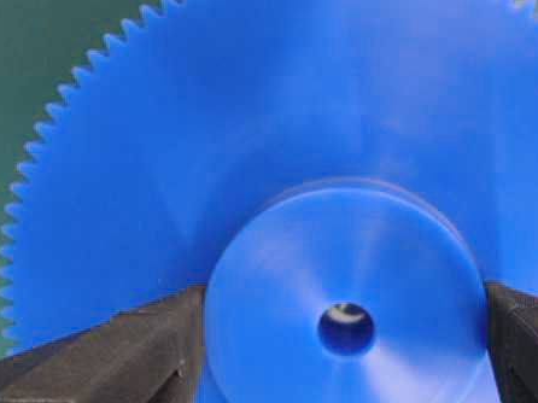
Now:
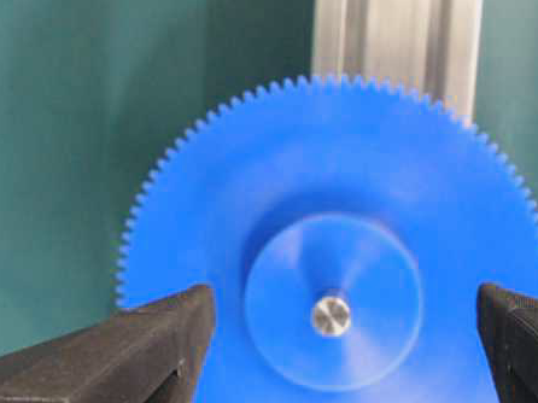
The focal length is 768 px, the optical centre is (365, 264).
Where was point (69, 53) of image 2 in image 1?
out of view
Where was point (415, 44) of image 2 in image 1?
out of view
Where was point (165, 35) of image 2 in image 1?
out of view
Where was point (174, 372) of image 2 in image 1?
on the gripper
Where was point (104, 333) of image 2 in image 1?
on the gripper
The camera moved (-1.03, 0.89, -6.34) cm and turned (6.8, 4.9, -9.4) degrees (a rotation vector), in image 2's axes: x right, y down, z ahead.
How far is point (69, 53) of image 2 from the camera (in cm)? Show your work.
Match in image 1: out of view, so can't triangulate
Depth ≈ 30.3 cm
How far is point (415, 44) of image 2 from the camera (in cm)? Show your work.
Match in image 1: out of view, so can't triangulate
Depth ≈ 28.5 cm
